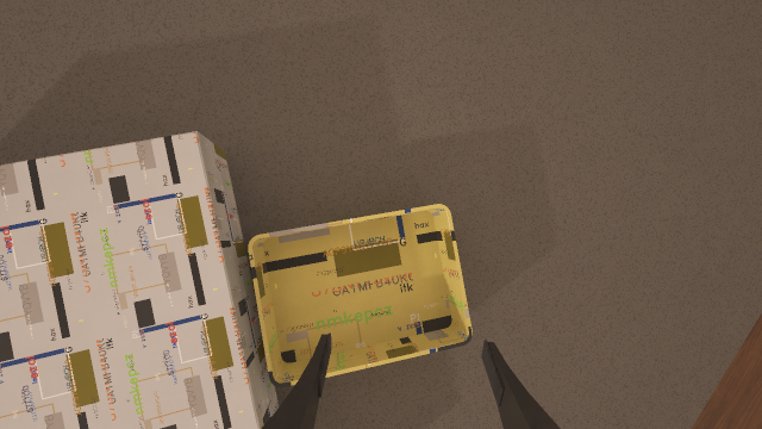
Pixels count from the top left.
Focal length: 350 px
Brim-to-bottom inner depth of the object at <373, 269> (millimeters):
30
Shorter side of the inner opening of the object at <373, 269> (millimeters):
79
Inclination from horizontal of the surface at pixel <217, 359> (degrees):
0
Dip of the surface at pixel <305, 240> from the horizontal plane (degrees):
0
